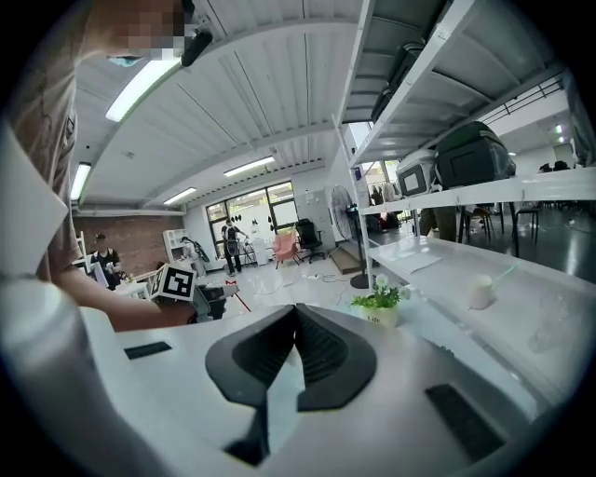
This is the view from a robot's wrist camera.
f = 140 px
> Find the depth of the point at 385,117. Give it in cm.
roughly 47.2 centimeters
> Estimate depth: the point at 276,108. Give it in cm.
roughly 172.7 centimeters
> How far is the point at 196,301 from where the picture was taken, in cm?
roughly 23.2 centimeters
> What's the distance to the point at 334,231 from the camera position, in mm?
roughly 3959 millimeters
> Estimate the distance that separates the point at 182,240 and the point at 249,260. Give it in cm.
roughly 245.7 centimeters
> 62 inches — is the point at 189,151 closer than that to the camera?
no
